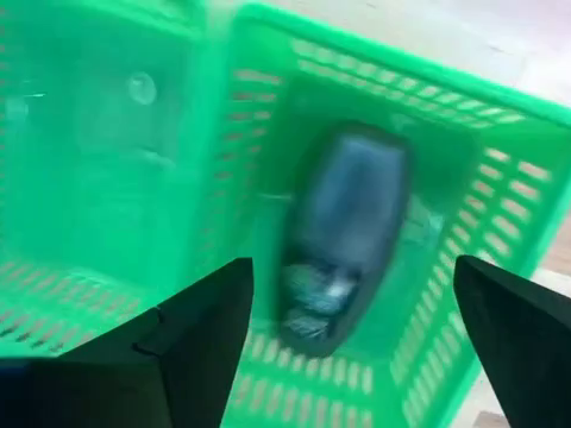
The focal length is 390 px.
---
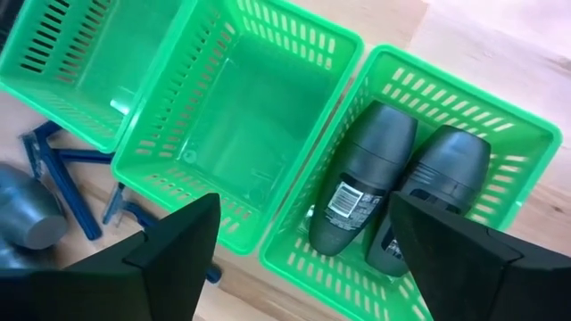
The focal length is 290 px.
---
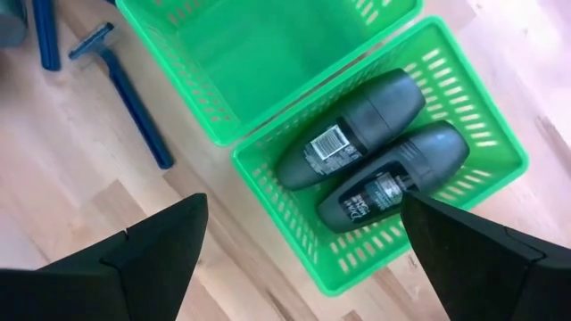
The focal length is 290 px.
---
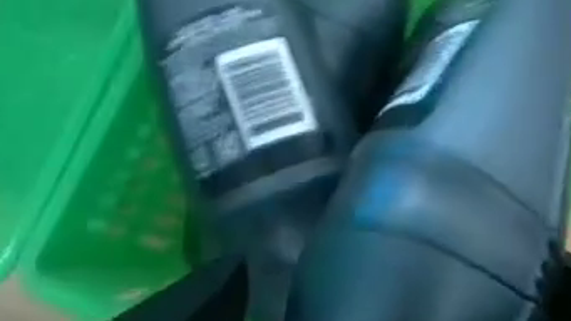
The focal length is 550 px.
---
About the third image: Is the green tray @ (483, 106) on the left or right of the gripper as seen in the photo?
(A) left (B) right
B
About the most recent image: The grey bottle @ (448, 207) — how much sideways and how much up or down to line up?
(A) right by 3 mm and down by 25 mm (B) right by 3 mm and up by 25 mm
B
